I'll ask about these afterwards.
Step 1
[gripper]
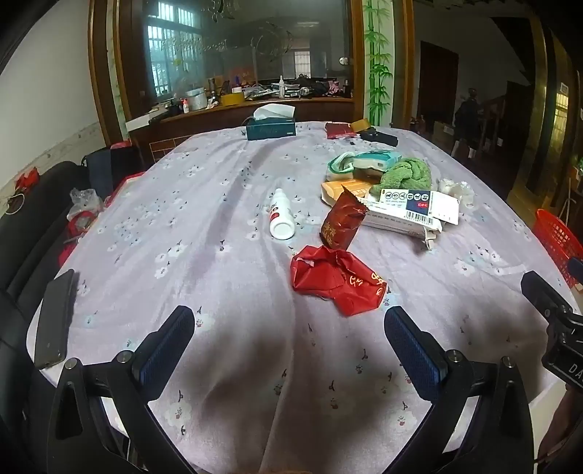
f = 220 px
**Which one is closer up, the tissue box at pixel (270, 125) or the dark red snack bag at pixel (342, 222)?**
The dark red snack bag

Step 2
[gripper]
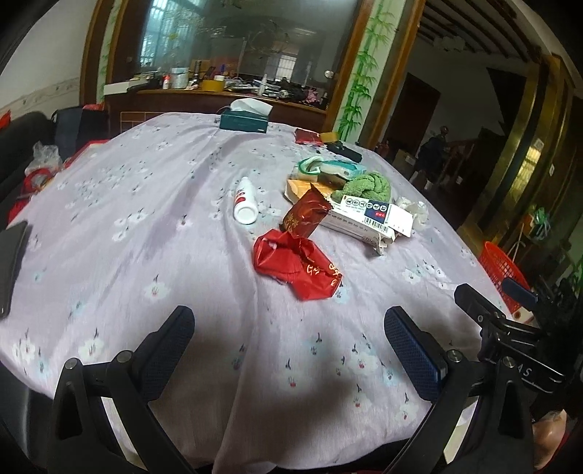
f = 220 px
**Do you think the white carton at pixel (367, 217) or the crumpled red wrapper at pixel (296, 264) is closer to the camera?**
The crumpled red wrapper

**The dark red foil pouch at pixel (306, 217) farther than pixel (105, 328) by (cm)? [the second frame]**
12.1 centimeters

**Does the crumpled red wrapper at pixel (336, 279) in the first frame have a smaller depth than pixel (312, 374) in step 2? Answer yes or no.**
No

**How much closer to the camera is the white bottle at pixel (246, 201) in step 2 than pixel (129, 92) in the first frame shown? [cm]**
55.3 centimeters

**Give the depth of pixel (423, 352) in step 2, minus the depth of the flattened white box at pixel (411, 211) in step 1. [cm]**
-15.9 centimeters

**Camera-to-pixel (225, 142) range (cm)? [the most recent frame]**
45.4 centimeters

